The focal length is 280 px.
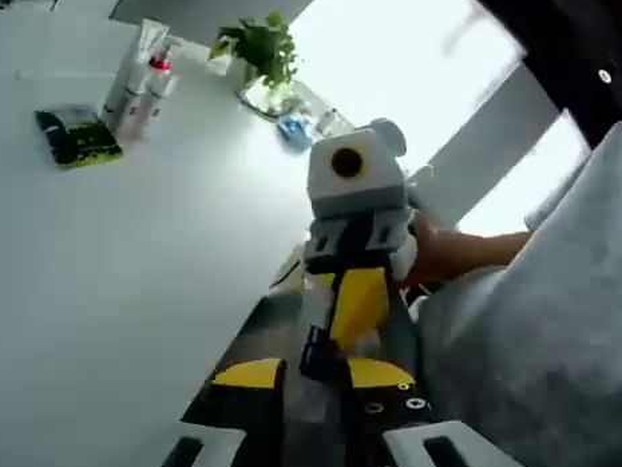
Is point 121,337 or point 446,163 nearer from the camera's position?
point 121,337

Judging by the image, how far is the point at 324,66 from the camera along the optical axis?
88.00 inches

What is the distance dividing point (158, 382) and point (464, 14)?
10.161 ft

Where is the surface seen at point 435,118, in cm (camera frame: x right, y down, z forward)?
(111.2, -103.1, 222.5)

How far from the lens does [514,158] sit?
215.7 centimetres

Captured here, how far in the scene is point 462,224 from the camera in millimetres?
2494

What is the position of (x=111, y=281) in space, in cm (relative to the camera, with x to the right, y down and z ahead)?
(-19.1, 4.7, 22.1)

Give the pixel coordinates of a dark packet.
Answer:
(79, 137)

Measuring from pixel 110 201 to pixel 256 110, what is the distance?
834mm

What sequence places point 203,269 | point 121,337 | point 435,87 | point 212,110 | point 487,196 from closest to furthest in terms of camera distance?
point 121,337, point 203,269, point 212,110, point 435,87, point 487,196

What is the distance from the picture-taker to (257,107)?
3.266 ft

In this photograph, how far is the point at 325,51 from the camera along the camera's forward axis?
2.180m

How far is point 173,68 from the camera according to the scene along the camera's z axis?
0.727 metres

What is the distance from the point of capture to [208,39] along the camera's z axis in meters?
2.188

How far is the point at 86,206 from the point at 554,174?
3.378 meters

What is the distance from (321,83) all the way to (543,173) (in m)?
2.396

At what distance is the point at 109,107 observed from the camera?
1.048 feet

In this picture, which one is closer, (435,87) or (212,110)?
(212,110)
